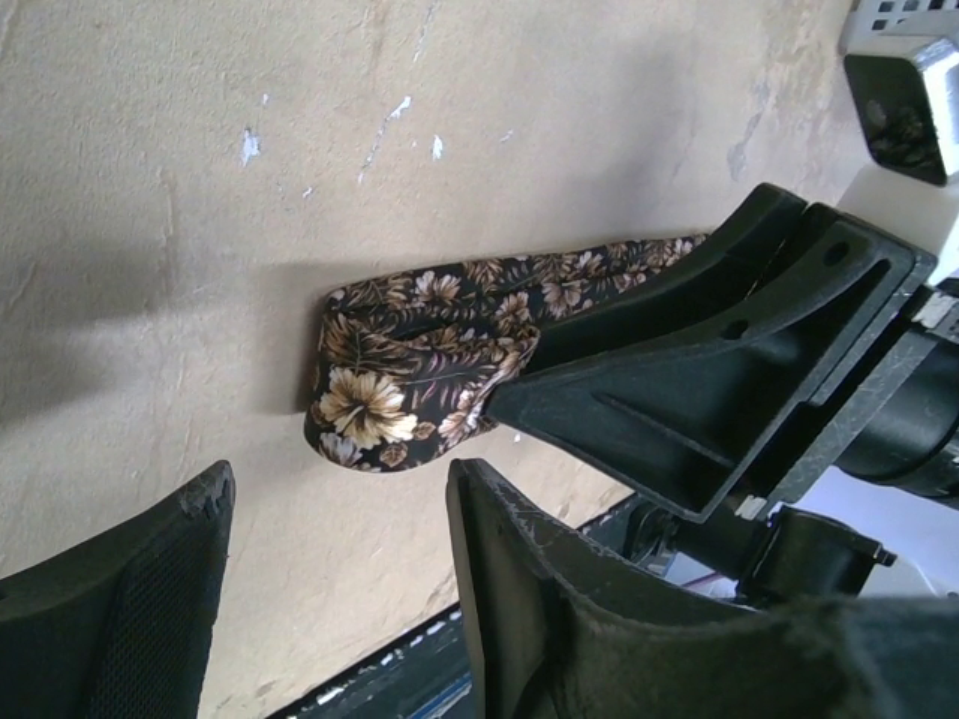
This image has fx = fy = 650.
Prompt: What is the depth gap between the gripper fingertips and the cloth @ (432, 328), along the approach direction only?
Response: 7.2cm

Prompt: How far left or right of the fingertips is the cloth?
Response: 2.3cm to the right

